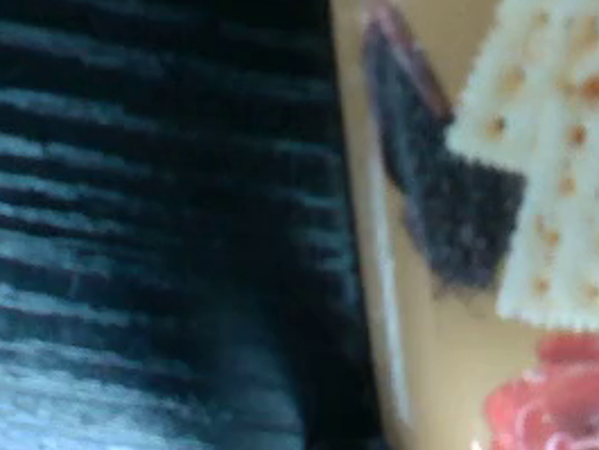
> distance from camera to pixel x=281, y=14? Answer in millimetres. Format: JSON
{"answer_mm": 103}
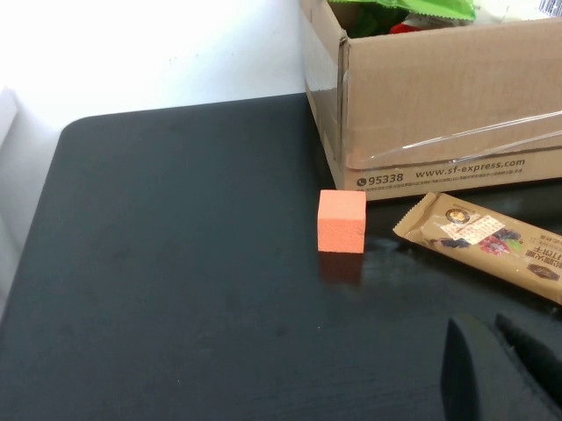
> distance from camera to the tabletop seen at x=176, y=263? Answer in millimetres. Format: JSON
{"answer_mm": 412}
